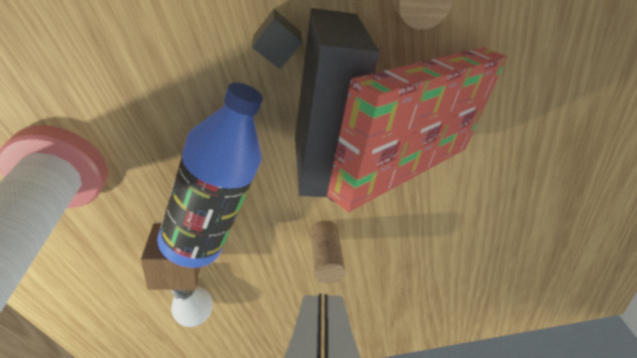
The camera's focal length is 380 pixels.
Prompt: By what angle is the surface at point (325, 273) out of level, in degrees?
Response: 0 deg

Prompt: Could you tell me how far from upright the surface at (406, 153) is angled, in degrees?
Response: 54 deg

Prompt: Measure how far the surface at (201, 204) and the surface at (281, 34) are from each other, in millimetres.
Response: 163 millimetres

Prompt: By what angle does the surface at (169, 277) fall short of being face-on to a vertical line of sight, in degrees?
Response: 0 deg

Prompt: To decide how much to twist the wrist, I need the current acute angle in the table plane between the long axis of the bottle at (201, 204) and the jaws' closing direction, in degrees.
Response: 65 deg

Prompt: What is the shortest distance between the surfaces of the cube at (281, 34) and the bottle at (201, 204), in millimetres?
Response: 27 millimetres

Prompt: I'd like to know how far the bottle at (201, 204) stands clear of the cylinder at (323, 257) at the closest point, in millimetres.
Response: 99 millimetres

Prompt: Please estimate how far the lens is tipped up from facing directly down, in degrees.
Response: 39 deg

